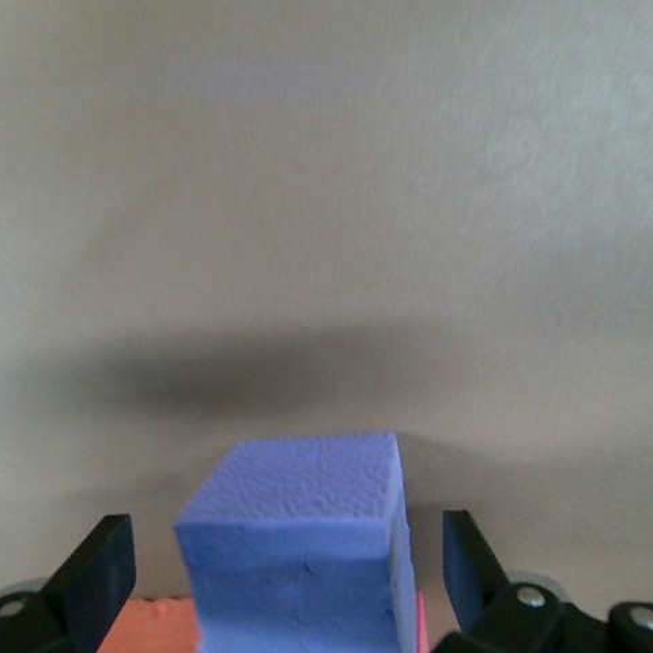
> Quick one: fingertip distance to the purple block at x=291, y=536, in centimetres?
around 4 centimetres
